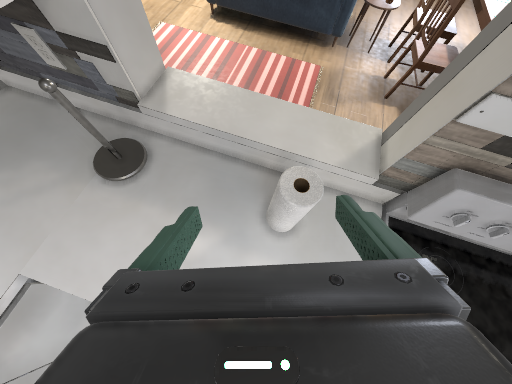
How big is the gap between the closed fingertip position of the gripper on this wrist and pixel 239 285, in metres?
0.098

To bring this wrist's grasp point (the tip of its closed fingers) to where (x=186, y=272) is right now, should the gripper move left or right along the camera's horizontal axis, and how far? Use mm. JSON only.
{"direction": "left", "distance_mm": 35}

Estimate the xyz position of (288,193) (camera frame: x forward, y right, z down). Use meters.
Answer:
(0.462, 0.076, 0.004)

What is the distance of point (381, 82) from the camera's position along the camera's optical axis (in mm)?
2476

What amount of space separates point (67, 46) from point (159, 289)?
876mm

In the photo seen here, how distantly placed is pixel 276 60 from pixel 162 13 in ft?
5.820

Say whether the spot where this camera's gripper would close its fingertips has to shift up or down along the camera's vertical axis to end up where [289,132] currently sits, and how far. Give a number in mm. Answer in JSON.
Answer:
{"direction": "up", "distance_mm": 226}

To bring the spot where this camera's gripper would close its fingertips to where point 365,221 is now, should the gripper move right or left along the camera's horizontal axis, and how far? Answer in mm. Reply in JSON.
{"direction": "right", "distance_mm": 56}

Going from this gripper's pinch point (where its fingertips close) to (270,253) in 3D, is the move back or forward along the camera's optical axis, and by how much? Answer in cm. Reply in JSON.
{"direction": "forward", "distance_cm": 50.3}

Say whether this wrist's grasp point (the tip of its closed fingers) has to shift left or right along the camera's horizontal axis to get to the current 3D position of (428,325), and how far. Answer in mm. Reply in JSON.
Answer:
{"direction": "right", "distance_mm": 34}

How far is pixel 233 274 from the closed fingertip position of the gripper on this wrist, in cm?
9.4

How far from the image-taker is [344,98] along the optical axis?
7.588ft

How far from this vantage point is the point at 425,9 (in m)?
2.128

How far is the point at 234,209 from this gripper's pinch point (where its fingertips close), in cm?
56.5

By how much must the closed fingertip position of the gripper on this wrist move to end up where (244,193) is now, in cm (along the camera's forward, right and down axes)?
(58.4, -5.2, -1.1)

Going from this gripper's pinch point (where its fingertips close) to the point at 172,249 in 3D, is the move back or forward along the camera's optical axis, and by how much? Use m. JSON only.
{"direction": "back", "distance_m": 0.045}

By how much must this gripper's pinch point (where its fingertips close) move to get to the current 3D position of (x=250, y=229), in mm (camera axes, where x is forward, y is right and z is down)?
(531, -28, 116)

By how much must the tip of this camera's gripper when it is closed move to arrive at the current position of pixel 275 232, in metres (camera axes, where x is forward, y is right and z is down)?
(0.533, 0.060, 0.126)

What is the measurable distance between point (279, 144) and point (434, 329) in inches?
25.81

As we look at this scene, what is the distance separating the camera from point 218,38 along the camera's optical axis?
8.509 ft
